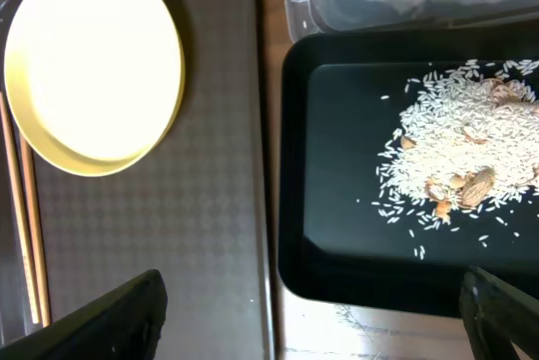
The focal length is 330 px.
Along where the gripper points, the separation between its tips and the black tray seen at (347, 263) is 6in.
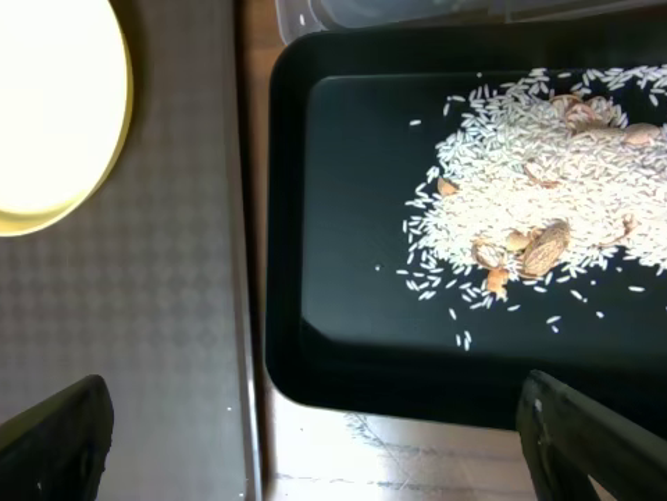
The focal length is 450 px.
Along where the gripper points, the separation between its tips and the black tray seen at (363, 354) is 6in.
